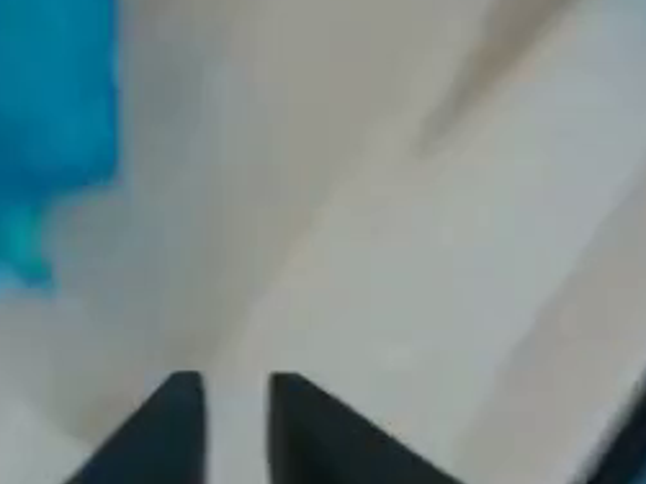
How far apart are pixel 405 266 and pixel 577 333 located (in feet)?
0.23

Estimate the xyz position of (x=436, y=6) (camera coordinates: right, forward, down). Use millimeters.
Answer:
(34, 270, -73)

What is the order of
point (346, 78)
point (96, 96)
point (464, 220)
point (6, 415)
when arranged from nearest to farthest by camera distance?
point (96, 96), point (6, 415), point (346, 78), point (464, 220)

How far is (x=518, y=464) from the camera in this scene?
0.992ft

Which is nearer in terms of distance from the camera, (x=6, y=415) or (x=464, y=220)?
(x=6, y=415)

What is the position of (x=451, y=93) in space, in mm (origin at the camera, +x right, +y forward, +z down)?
(39, 276, -47)

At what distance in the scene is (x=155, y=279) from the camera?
0.24m

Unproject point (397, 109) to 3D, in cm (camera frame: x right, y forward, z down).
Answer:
(2.2, 26.9, -4.1)

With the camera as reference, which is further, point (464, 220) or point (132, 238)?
point (464, 220)

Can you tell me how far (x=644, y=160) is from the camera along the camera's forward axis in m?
0.31

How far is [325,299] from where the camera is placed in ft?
0.87

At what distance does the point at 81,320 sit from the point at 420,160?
4.63 inches

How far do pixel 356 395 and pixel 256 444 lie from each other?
3.7 cm

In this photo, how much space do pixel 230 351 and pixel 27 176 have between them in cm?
9.9

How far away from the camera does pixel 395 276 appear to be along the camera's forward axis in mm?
275

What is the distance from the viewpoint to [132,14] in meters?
0.23

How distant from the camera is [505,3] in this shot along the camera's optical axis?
11.02 inches

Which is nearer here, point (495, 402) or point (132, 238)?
point (132, 238)

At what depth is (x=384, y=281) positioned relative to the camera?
0.899 ft

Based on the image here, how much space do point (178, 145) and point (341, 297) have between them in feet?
0.23

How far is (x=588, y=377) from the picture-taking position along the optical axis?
1.016ft

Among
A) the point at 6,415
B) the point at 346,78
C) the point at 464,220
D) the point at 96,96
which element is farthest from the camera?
the point at 464,220

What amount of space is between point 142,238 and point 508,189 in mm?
122
